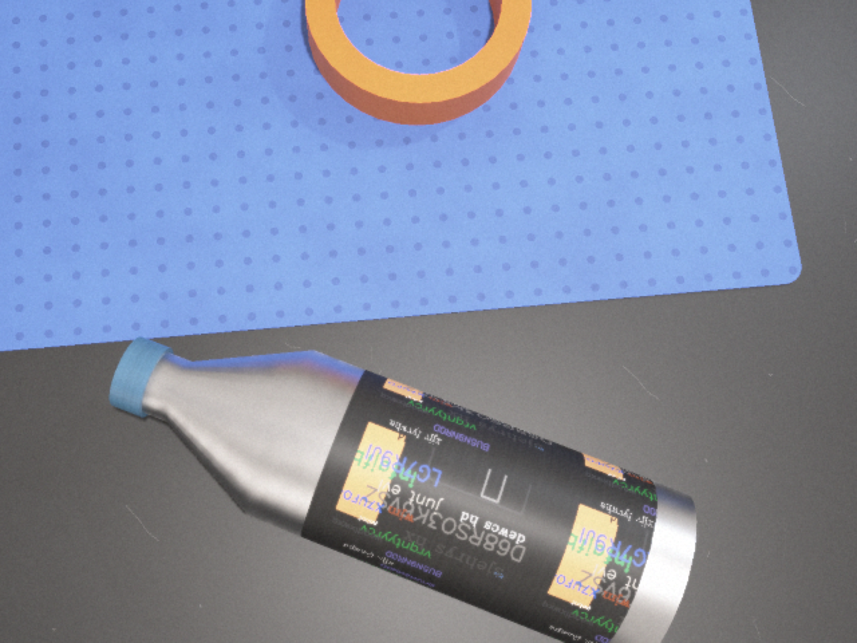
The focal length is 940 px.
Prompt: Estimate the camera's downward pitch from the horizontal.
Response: 77°

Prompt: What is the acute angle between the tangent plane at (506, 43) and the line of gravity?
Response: 90°

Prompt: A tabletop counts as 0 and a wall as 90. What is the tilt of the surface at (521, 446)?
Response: 49°

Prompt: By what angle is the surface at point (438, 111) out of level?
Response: 90°

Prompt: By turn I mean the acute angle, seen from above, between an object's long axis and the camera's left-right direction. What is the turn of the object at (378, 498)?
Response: 20°

